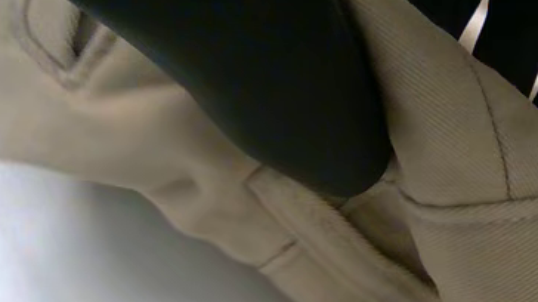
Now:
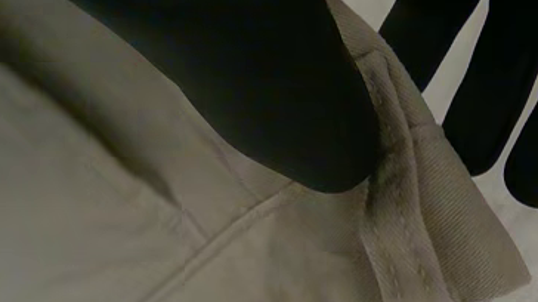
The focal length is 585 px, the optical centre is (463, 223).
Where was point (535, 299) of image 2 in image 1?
out of view
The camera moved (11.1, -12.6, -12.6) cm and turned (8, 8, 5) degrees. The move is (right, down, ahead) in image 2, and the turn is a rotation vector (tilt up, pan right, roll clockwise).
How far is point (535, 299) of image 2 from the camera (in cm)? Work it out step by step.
In image 1: out of view, so can't triangulate
Estimated depth ≈ 70.4 cm
